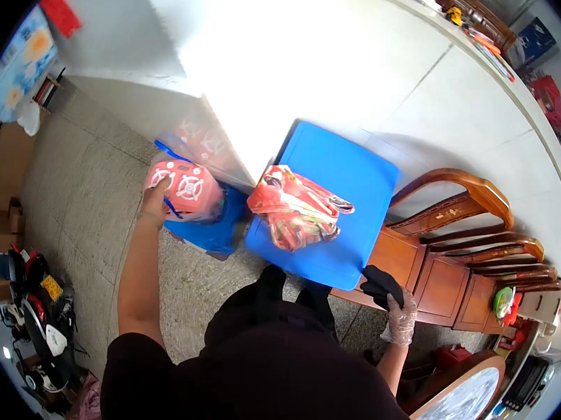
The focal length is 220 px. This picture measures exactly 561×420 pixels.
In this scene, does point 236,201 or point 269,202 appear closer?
point 269,202

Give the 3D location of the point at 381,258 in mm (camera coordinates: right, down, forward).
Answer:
(454, 219, 875)

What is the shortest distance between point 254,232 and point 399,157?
490mm

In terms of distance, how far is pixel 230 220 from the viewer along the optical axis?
0.816 meters

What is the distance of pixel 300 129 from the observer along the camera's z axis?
64.6 centimetres

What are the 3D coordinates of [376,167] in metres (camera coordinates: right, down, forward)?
(0.300, -0.133, 0.614)

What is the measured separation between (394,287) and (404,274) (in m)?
0.580

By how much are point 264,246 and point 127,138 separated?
159.4cm

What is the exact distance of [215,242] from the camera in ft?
2.696

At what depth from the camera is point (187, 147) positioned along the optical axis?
0.558 metres

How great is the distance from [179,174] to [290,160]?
1.093 feet

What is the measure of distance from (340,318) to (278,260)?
3.029 feet

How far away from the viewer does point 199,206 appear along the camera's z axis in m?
0.557

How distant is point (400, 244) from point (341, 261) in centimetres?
45.6

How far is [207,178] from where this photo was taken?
56.0 cm

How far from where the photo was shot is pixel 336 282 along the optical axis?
616mm

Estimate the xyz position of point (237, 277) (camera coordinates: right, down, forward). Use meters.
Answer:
(-0.273, 0.422, 1.292)

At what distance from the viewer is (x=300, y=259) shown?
2.028 ft

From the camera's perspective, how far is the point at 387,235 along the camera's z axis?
886 millimetres
